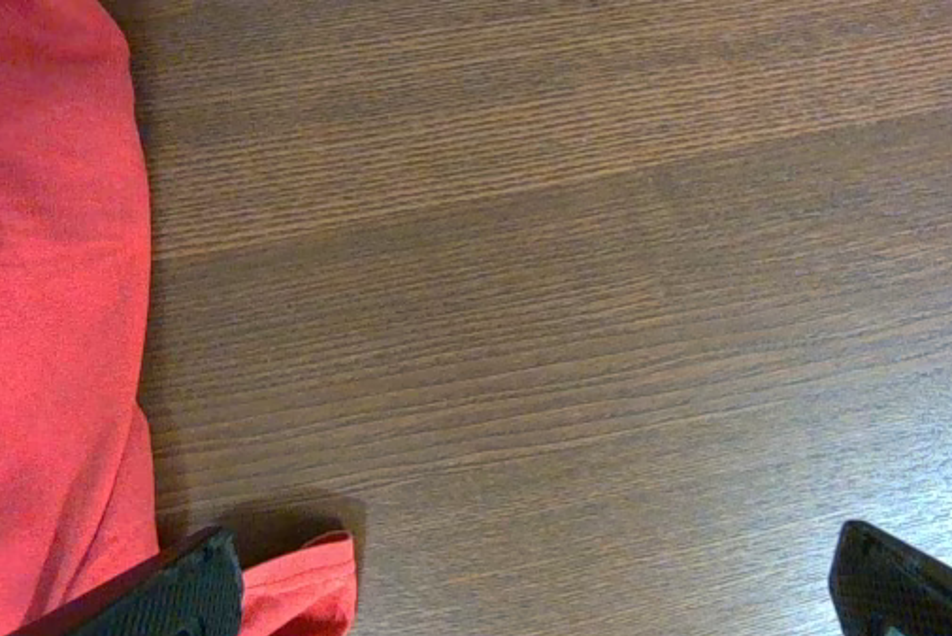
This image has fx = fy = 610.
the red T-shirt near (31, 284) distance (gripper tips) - 0.222 m
